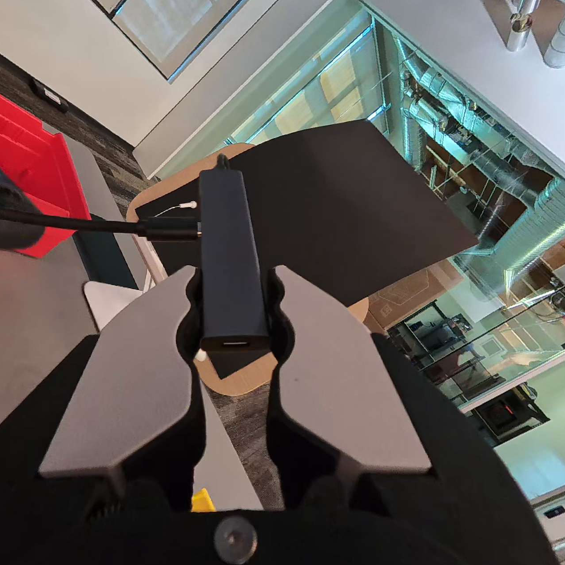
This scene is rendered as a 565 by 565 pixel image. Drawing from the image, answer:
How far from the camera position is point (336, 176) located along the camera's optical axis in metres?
0.561

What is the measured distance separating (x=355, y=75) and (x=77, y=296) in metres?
5.108

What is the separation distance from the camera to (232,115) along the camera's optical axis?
3.612 metres

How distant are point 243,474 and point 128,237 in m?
0.531

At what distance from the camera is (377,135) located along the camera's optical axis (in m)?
0.635

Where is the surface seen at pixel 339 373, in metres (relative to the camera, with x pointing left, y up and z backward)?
(-0.012, -0.021, -0.084)

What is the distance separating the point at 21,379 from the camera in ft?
1.165

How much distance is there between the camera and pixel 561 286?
12.881 feet

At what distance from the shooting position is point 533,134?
2.558m

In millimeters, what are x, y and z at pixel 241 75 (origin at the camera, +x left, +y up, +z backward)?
(404, 1868, -3245)

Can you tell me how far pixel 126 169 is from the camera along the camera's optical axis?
3.153 m

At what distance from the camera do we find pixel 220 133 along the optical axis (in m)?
3.666

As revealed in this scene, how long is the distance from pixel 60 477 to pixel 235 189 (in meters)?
0.128

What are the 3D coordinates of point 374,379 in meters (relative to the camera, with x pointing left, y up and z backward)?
(-0.020, -0.022, -0.084)

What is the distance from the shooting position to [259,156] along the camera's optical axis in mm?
553
